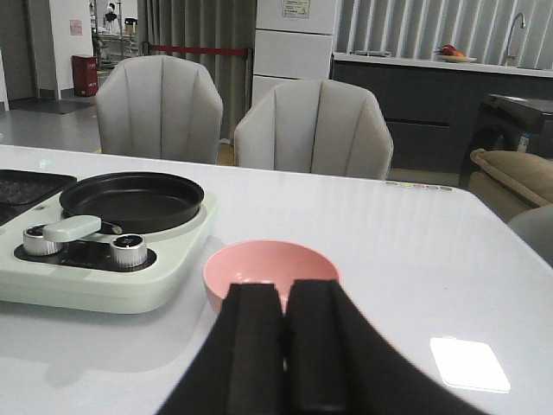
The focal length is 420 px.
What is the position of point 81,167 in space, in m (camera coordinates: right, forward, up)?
(-0.379, 0.843, 0.059)

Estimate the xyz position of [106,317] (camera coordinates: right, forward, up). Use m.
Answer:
(-0.164, 0.419, -0.118)

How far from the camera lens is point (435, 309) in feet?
1.552

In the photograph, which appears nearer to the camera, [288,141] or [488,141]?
[288,141]

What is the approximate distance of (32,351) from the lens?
0.370 m

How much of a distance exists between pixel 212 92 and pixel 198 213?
129.3cm

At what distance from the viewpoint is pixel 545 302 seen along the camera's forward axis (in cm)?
50.6

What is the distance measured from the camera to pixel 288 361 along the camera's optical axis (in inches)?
3.48

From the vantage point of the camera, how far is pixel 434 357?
401 millimetres

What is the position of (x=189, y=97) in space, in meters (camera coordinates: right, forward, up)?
(-0.347, 1.747, 0.410)

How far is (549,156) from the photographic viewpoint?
65.04 inches

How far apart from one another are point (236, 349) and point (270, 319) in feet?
0.045

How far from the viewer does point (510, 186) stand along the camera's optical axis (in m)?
1.389

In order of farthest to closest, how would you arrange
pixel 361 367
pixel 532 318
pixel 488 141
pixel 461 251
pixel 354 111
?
pixel 488 141 → pixel 354 111 → pixel 461 251 → pixel 532 318 → pixel 361 367

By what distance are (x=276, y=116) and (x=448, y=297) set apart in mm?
944

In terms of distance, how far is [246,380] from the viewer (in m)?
0.077

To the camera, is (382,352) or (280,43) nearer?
(382,352)

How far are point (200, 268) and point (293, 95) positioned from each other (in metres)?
0.944

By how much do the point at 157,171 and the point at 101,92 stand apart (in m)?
0.953

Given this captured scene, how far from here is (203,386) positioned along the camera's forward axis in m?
0.073

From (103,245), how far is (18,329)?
0.103 meters

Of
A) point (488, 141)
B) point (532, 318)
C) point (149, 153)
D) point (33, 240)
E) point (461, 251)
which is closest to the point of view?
point (33, 240)

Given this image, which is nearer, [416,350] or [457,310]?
[416,350]
